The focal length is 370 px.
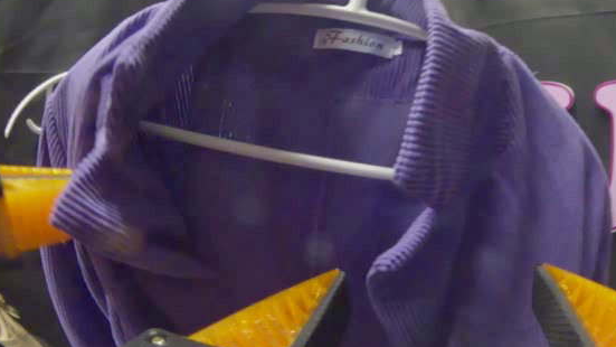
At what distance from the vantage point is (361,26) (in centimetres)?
20.1

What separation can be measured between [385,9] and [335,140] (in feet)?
0.33

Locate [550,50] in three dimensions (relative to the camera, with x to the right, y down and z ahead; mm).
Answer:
(409, -240, 475)

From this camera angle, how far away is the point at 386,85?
207 millimetres

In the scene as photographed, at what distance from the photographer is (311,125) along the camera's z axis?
21.2 cm

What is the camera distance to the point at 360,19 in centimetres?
19.4

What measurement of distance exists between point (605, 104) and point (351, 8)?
464 millimetres

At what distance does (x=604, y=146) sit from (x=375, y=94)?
448mm

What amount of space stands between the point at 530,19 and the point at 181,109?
0.63 metres

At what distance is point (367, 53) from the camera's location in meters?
0.20

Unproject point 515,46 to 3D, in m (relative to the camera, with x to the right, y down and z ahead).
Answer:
(0.378, -0.270, 0.542)

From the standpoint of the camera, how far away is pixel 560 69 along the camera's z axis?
0.46 meters

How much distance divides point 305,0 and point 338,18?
0.078ft

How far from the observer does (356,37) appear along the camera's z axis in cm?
20.1

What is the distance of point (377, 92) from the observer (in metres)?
0.21

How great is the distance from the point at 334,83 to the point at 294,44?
0.04 m

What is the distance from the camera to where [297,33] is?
0.20 metres

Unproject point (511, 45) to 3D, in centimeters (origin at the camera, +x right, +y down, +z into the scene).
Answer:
(37.3, -27.6, 55.0)
